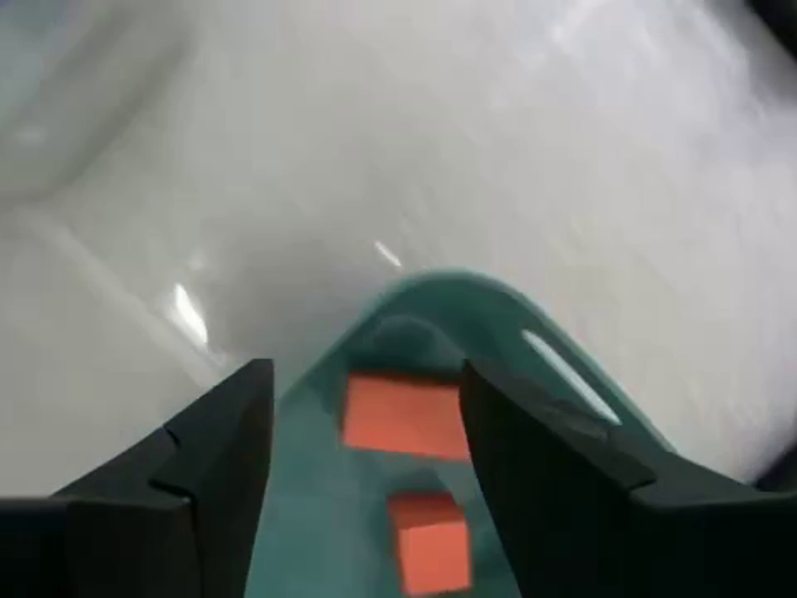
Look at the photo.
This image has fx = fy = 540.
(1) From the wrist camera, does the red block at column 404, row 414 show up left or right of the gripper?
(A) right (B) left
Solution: A
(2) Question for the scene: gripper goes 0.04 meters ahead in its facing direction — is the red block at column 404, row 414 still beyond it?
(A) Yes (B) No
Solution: A
